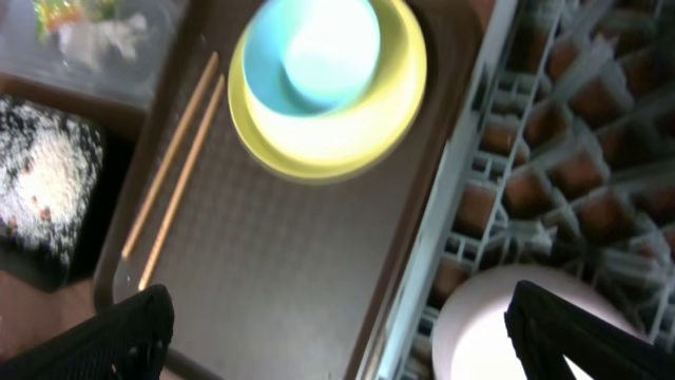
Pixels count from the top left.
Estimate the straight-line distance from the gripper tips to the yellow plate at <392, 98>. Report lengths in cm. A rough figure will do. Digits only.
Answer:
24
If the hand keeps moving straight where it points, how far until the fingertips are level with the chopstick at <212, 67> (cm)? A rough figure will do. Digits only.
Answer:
31
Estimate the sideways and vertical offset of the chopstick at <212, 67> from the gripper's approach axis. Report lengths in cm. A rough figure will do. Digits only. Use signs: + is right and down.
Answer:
(-13, -4)
